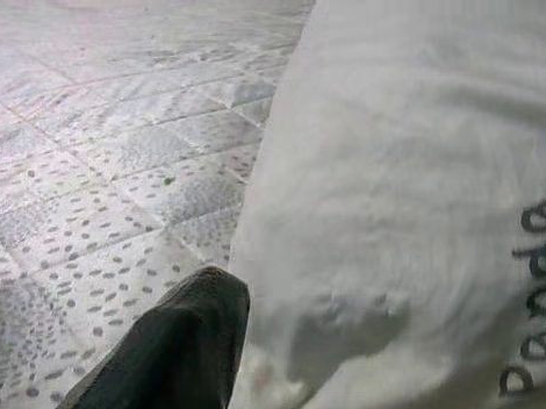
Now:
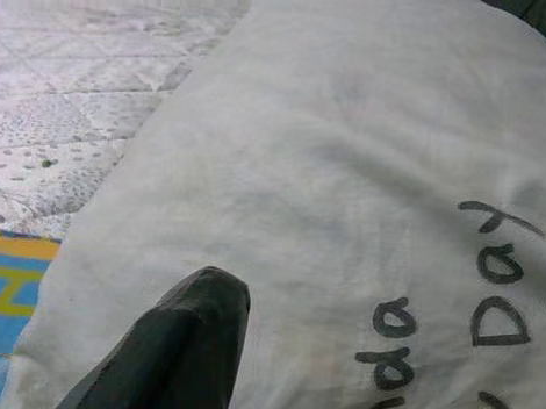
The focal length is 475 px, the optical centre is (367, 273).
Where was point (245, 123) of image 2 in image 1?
[375, 92]
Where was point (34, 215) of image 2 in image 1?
[173, 222]
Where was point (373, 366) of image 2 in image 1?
[528, 259]
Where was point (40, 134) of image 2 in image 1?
[153, 159]
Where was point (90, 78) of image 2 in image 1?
[175, 107]
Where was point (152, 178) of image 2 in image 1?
[310, 149]
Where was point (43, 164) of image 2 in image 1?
[165, 182]
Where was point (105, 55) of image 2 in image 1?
[179, 86]
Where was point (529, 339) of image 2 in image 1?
out of view
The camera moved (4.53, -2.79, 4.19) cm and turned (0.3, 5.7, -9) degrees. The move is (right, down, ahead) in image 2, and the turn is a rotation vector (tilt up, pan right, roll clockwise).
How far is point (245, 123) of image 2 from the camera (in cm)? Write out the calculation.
Match in image 1: (375, 92)
Lens distortion: small
With the camera's turn undone = (375, 92) rotated by (-0.3, -5.7, 9) degrees = (356, 95)
Parallax in x = 356 - 245 = 111 px
Pixels from centre = 356 - 367 = -11 px
Depth = (focal length * move right - pixels from centre * move ahead) / parallax = (475 * 4.53 - (-11) * 4.19) / 111 = (2151.75 - (-46.09)) / 111 = 2197.84 / 111 = 19.8 cm
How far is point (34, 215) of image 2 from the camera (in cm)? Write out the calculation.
Match in image 1: (173, 222)
Lens distortion: small
With the camera's turn undone = (173, 222) rotated by (-0.3, -5.7, 9) degrees = (127, 187)
Parallax in x = 127 - 34 = 93 px
Pixels from centre = 127 - 367 = -240 px
Depth = (focal length * move right - pixels from centre * move ahead) / parallax = (475 * 4.53 - (-240) * 4.19) / 93 = (2151.75 - (-1005.6)) / 93 = 3157.35 / 93 = 33.9 cm
